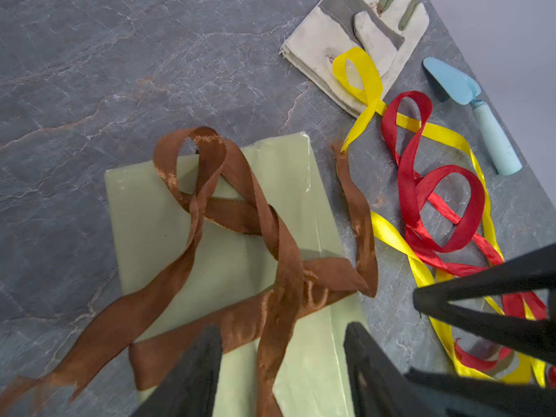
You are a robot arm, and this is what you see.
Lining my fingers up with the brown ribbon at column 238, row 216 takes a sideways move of 23 mm to the left.
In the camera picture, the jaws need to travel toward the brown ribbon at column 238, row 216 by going up.
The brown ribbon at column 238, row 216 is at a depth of 138 mm.
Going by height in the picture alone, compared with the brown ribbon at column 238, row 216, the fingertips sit lower.
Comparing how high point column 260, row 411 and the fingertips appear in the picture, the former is lower.
